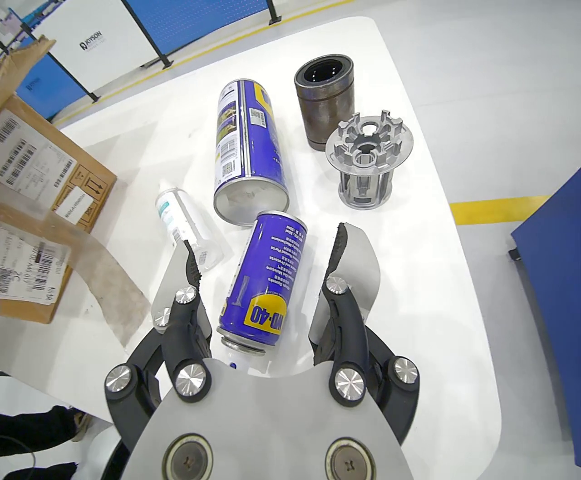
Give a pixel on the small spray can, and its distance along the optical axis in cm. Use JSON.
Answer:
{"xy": [261, 277], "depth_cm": 15.1}

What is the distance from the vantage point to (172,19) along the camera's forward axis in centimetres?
214.5

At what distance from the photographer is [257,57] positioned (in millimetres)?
391

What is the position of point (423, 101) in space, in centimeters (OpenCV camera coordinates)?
(79.5, -71.0, 108.6)

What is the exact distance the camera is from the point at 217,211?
192 mm

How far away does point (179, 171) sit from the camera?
30.9 cm

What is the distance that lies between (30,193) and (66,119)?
403.6 cm

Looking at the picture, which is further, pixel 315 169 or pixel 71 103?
pixel 71 103

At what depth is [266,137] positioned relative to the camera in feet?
0.641

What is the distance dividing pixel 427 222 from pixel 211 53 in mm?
2890

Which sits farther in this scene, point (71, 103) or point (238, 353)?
point (71, 103)

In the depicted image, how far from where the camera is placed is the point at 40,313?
0.843 ft

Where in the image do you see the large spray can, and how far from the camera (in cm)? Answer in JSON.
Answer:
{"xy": [249, 150], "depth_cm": 18.3}

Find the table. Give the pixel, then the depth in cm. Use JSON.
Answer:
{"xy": [408, 273], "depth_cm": 15.9}

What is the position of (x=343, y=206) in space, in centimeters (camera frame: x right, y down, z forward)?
(6.3, -2.7, 20.2)

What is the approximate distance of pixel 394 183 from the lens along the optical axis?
0.194 m

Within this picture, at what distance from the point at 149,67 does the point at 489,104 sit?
134.45 inches

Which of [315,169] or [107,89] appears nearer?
[315,169]

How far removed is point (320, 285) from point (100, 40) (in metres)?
3.674

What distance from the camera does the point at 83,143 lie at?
48.5cm
